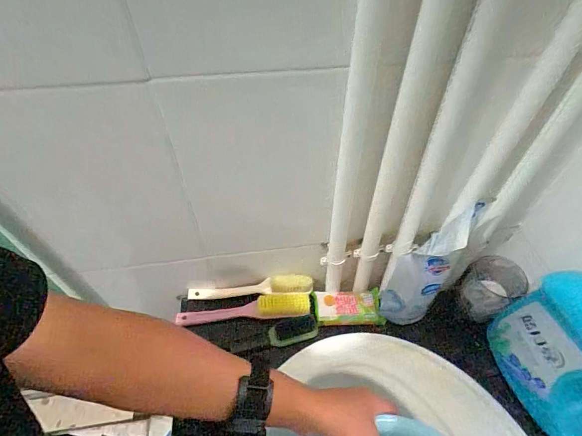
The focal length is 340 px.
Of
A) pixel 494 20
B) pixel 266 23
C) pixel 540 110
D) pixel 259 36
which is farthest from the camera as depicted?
pixel 540 110

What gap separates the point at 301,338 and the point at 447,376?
22.7cm

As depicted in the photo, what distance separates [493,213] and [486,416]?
11.33 inches

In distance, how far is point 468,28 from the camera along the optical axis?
311 millimetres

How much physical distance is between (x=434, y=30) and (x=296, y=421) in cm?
40.6

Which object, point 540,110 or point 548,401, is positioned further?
point 548,401

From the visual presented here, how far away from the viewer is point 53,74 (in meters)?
0.306

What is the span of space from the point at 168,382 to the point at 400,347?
1.203 feet

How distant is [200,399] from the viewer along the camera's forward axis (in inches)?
13.42

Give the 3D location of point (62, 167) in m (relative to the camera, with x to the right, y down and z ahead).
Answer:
(-0.262, -0.057, 0.396)

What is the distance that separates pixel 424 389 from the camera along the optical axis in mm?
513

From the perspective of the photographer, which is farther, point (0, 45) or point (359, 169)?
point (359, 169)

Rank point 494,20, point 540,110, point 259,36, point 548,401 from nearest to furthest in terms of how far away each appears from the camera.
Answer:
point 259,36 < point 494,20 < point 540,110 < point 548,401

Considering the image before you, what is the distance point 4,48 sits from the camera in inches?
11.26

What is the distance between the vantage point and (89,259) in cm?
50.0

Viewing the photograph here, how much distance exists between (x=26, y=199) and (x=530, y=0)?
0.561m

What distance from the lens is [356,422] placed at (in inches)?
14.22

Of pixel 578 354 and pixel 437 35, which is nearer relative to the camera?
pixel 437 35

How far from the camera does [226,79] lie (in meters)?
0.338

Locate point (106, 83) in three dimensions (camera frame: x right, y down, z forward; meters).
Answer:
(-0.171, -0.124, 0.319)

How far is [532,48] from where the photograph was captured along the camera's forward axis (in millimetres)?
330

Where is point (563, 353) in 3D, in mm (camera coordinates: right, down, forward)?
(343, 171, 434)

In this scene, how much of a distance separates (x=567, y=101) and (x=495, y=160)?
3.58 inches
